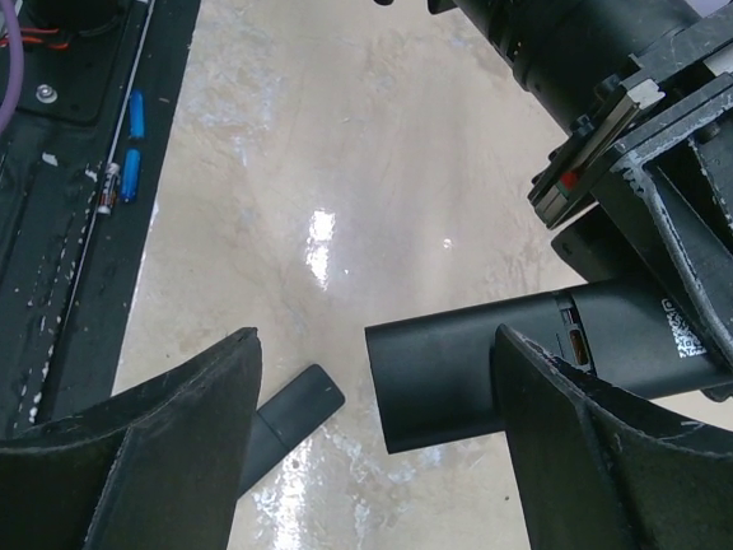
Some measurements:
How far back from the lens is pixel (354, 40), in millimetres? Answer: Around 492 millimetres
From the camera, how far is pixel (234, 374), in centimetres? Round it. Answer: Around 12 centimetres
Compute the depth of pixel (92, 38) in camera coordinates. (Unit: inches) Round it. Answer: Around 16 inches
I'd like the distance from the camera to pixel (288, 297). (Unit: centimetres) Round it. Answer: Around 40 centimetres
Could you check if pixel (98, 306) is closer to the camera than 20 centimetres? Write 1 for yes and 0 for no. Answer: 0
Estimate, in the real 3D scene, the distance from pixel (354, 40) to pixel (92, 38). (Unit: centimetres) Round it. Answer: Around 23 centimetres
